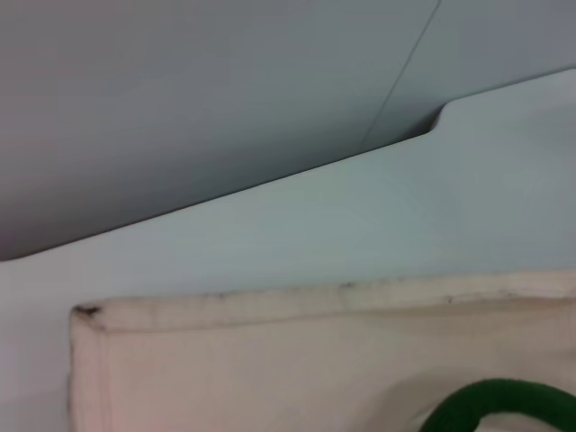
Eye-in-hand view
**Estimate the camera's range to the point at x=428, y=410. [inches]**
About 10.7 in from the camera.

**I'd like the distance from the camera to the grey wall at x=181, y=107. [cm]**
About 28.5 cm from the camera.

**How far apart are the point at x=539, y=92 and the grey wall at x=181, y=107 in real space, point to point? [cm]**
That's roughly 37.2 cm.

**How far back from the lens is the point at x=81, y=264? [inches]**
Approximately 10.6 in.

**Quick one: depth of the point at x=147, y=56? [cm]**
Estimated at 24.8 cm.

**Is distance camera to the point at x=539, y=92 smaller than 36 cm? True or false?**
False

